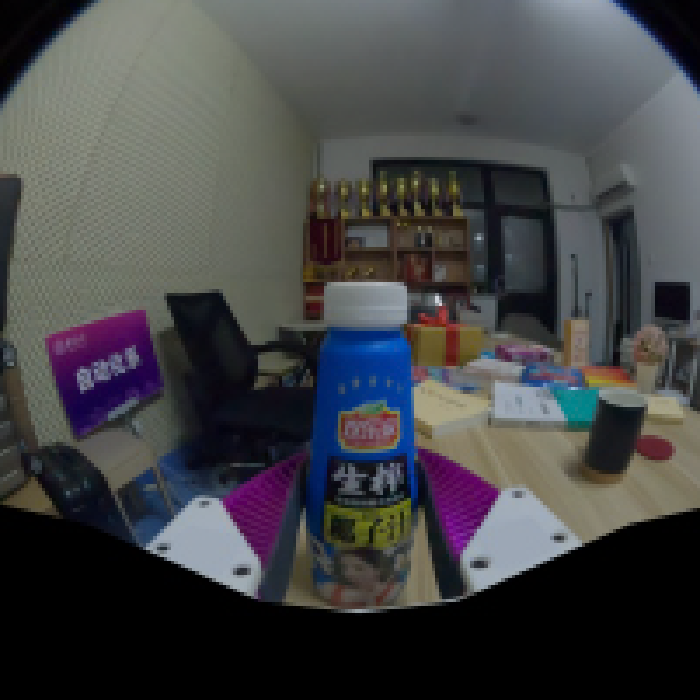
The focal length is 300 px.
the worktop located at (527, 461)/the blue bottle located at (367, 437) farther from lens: The worktop.
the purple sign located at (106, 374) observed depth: 933 millimetres.
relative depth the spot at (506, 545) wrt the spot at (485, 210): -3077 millimetres.
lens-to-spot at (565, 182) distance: 2757 millimetres.
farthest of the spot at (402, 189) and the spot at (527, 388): The spot at (402, 189).
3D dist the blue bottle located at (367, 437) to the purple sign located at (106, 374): 1304 millimetres.
